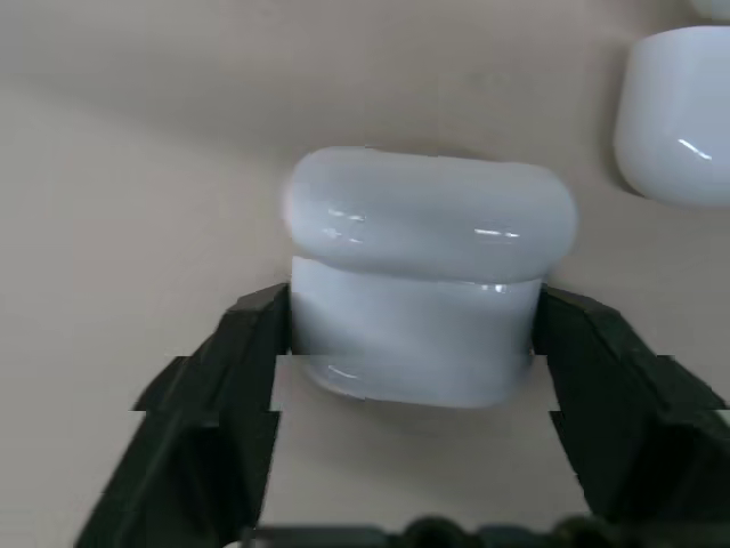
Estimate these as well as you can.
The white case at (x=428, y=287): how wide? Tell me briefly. Roughly 4.9cm.
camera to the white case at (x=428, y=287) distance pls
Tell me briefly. The camera is 8.5cm from the white case at (x=428, y=287).
